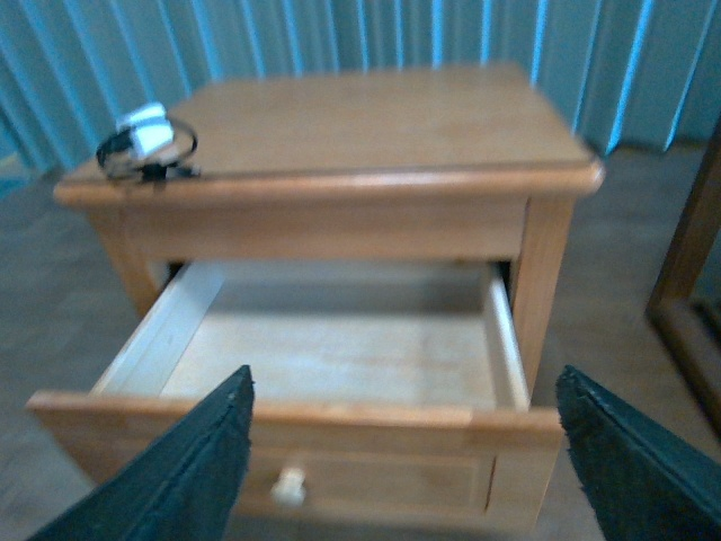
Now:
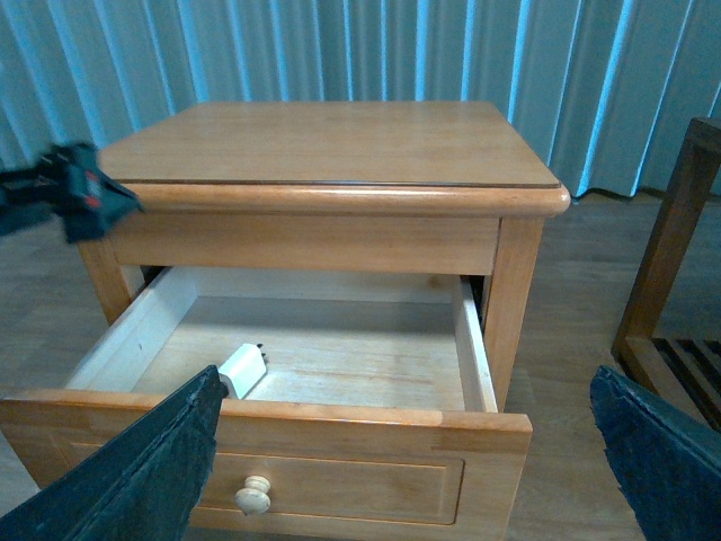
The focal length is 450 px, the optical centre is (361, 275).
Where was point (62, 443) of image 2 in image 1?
[105, 442]
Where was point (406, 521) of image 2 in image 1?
[438, 508]
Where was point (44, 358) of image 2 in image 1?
[84, 342]
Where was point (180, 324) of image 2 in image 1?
[208, 311]
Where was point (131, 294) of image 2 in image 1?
[157, 288]
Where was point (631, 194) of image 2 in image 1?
[666, 146]
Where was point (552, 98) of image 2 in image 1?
[581, 46]
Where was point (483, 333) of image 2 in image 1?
[512, 315]
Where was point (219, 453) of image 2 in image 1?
[254, 451]
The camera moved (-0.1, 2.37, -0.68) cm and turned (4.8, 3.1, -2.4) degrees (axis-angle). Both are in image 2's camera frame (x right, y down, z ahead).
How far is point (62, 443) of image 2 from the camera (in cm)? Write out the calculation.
Match in image 1: (105, 442)
Lens distortion: small
Without the rotation = (105, 442) rotated by (-4.8, -3.1, 2.4) degrees = (54, 481)
Disparity in y = 481 − 443 = 38 px
Pixels from centre = 481 − 275 = 206 px
Depth = (focal length × move down − pixels from centre × move ahead) ÷ disparity = (450 × 2.37 − 206 × (-0.68)) ÷ 38 = (1066.5 − (-140.08)) ÷ 38 = 1206.58 ÷ 38 = 31.8 cm
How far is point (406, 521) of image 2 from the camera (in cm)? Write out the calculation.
Match in image 1: (438, 508)
Lens distortion: small
Without the rotation = (438, 508) rotated by (-4.8, -3.1, 2.4) degrees = (405, 559)
Disparity in y = 559 − 521 = 38 px
Pixels from centre = 559 − 275 = 284 px
Depth = (focal length × move down − pixels from centre × move ahead) ÷ disparity = (450 × 2.37 − 284 × (-0.68)) ÷ 38 = (1066.5 − (-193.12)) ÷ 38 = 1259.62 ÷ 38 = 33.1 cm
